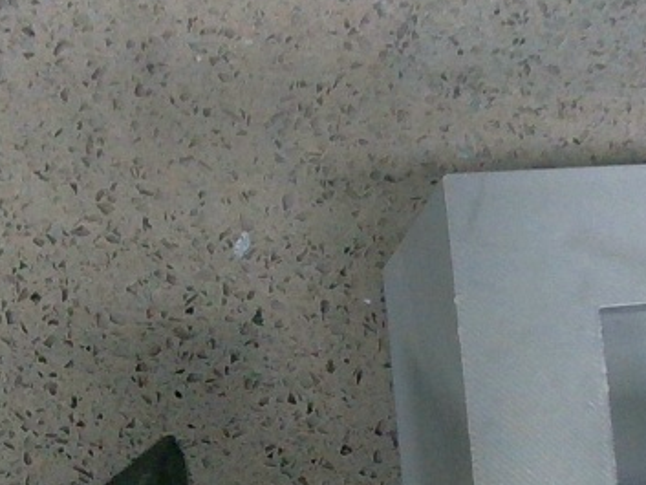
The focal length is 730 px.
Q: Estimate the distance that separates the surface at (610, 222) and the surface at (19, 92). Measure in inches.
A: 5.6
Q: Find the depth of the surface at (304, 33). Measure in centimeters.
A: 18.8
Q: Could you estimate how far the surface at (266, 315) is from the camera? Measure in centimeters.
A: 17.3
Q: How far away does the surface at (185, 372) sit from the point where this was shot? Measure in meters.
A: 0.170
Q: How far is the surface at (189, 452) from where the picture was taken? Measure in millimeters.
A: 167
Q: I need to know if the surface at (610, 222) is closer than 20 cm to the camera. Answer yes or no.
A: Yes
